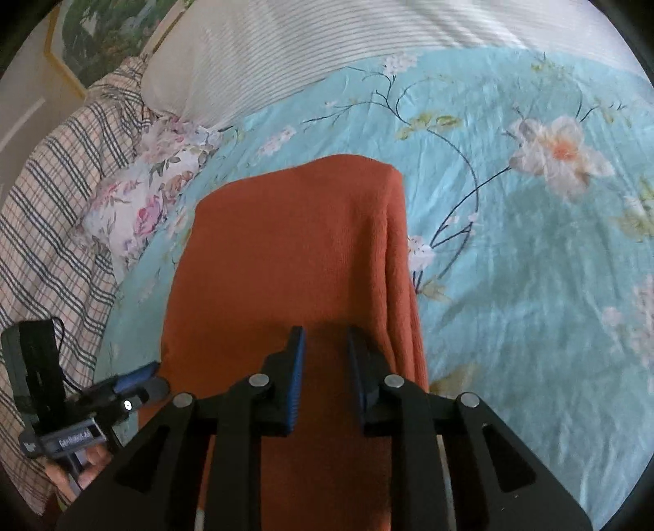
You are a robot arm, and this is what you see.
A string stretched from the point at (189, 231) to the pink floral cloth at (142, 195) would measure 9.6 inches.
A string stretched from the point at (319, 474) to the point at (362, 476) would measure 0.8 inches.
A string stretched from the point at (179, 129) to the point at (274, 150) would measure 17.3 inches.
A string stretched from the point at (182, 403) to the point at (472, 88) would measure 14.5 inches.
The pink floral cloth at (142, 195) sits 17.9 inches from the camera.
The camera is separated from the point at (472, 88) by 7.9 inches.
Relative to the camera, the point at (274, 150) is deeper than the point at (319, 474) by 9.6 inches.
